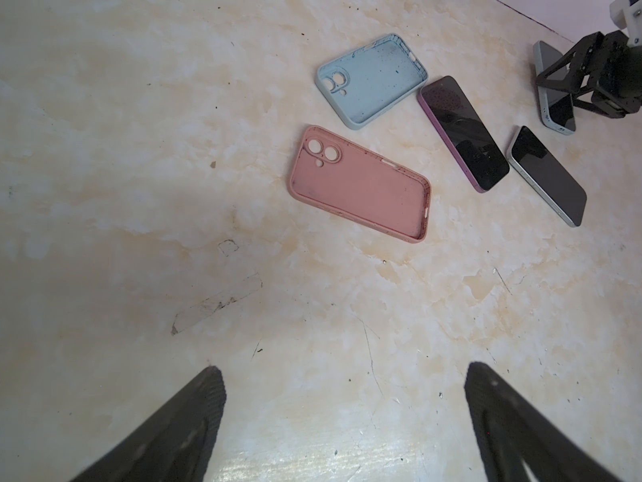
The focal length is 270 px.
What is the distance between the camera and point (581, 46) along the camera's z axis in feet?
1.073

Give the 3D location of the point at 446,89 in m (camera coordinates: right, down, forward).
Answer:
(0.165, -0.185, 0.332)

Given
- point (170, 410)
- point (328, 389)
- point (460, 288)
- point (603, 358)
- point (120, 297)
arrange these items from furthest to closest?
point (603, 358) → point (460, 288) → point (328, 389) → point (120, 297) → point (170, 410)

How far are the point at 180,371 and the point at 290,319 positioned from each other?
8.2cm

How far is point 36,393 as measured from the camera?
0.593ft

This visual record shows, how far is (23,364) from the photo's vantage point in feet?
0.598

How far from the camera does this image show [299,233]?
0.246m

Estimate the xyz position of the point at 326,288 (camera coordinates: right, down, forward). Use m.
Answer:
(0.006, 0.039, 0.241)

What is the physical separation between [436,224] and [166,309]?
26.2cm

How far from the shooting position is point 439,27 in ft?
1.231

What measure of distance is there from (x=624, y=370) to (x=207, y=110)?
560mm

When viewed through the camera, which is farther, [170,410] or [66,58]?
[66,58]

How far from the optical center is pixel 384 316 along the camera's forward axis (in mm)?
249

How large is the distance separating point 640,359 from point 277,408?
476mm

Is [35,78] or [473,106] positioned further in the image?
[473,106]

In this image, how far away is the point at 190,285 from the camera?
8.43 inches

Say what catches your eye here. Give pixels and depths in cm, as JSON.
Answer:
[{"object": "blue case", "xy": [372, 79], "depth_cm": 31.0}, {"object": "silver phone", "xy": [548, 175], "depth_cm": 35.2}, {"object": "empty pink case", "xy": [360, 184], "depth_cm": 27.4}, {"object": "table", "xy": [120, 167], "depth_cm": 22.1}, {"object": "purple phone", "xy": [464, 133], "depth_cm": 32.5}]

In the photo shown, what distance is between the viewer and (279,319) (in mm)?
225
